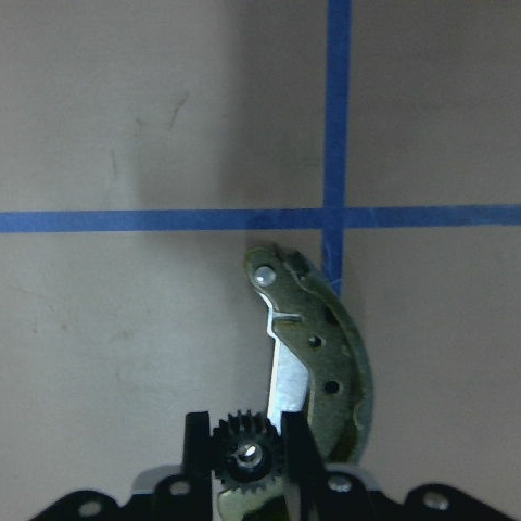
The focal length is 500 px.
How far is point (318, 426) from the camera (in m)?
0.250
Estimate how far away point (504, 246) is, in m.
0.239
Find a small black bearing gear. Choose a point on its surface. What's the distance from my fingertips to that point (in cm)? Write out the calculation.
Where the fingertips would meet: at (244, 443), depth ~ 16.0 cm
Small black bearing gear: at (248, 445), depth ~ 14.3 cm
Ahead = object depth - fingertip depth = 14.3 - 16.0 = -1.7 cm
Right of the fingertips ~ 0.0 cm
Down from the fingertips ~ -0.5 cm
Total distance = sqrt(ahead**2 + right**2 + down**2) = sqrt((-1.7)**2 + 0.0**2 + (-0.5)**2) = 1.8 cm
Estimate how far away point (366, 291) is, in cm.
24.6
